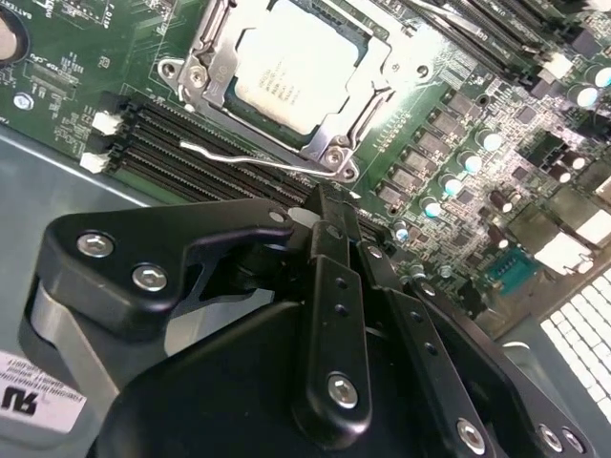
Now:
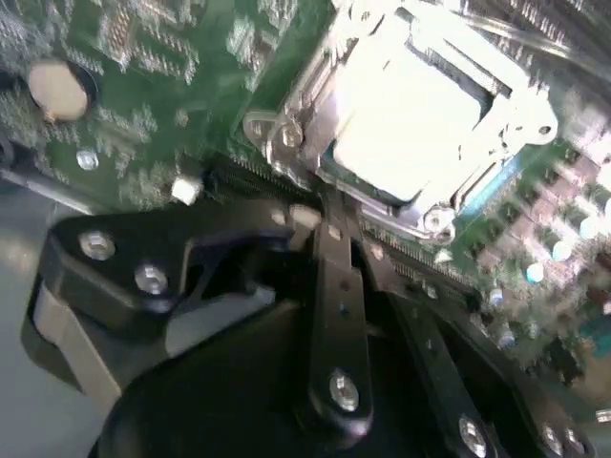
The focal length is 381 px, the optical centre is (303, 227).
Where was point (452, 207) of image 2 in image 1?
[350, 143]
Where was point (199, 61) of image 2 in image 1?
[113, 6]
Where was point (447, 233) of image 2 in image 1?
[349, 170]
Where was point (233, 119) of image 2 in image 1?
[148, 61]
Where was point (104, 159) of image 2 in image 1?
[38, 100]
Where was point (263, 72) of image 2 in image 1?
[169, 17]
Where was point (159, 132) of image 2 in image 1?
[85, 73]
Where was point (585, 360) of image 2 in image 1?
[494, 300]
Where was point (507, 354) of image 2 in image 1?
hidden
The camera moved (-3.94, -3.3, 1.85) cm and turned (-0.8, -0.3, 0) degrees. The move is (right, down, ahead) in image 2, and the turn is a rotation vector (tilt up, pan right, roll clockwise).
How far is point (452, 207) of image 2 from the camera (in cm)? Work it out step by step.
In image 1: (350, 143)
Lens distortion: small
With the camera's turn undone = (350, 143) rotated by (0.8, 0.3, 0) degrees = (352, 137)
Shift in x = 352 - 452 = -100 px
Pixels from centre = 352 - 303 = 49 px
Depth = (focal length × move right - pixels from centre × move ahead) / shift = (381 × (-3.94) - 49 × 1.85) / (-100) = (-1501.14 - 90.65) / (-100) = -1591.79 / (-100) = 15.9 cm
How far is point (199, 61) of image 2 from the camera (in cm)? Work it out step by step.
In image 1: (113, 6)
Lens distortion: small
With the camera's turn undone = (113, 6) rotated by (0.8, 0.3, 0) degrees = (114, -1)
Shift in x = 114 - 199 = -85 px
Pixels from centre = 114 - 303 = -189 px
Depth = (focal length × move right - pixels from centre × move ahead) / shift = (381 × (-3.94) - (-189) × 1.85) / (-85) = (-1501.14 - (-349.65)) / (-85) = -1151.49 / (-85) = 13.5 cm
